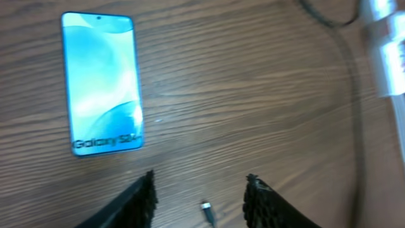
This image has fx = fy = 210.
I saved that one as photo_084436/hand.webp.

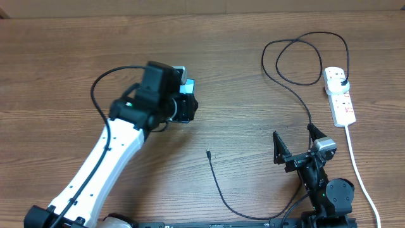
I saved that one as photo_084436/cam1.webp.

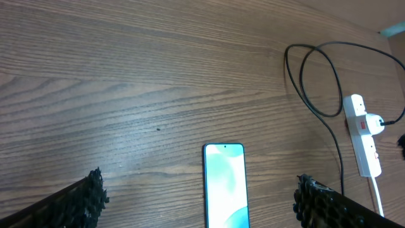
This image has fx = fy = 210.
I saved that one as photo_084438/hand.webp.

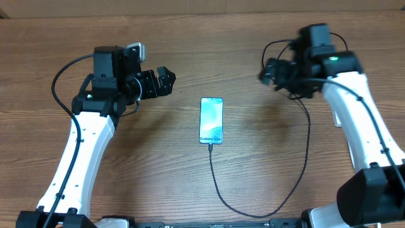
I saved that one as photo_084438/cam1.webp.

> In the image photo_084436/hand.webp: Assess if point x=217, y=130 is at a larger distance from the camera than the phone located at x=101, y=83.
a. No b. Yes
b. Yes
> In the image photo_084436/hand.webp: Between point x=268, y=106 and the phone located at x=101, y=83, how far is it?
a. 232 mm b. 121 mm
a. 232 mm
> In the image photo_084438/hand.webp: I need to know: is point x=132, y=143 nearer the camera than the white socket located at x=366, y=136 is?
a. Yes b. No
a. Yes
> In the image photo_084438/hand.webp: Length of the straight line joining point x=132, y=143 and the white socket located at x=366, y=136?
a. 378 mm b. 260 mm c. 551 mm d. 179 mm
c. 551 mm
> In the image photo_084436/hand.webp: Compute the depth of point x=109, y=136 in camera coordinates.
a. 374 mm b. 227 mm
b. 227 mm
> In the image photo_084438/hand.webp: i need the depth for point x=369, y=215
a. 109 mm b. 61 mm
b. 61 mm
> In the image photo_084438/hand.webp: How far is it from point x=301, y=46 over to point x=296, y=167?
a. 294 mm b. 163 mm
a. 294 mm
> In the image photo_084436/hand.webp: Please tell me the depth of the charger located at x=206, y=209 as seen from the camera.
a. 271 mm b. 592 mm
a. 271 mm
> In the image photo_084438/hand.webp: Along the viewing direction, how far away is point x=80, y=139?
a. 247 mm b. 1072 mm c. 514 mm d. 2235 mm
a. 247 mm
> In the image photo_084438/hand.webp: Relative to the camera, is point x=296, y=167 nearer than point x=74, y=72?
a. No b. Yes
a. No
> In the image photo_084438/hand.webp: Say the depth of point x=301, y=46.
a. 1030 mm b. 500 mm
b. 500 mm
